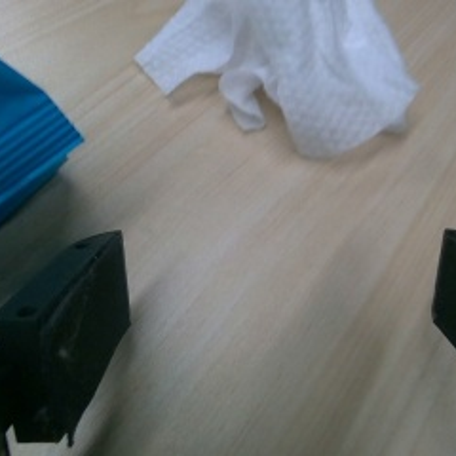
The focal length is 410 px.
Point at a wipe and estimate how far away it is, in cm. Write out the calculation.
Location: (310, 50)
Edge pixels: (152, 78), (411, 78)
Size in the image = 411 - 152 = 259 px
True size ≈ 9.6 cm
Depth = focal length × true size / size in the image = 410 × 9.6 / 259 = 15.2 cm
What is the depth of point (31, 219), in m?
0.123
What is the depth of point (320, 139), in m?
0.142
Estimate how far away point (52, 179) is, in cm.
13.1
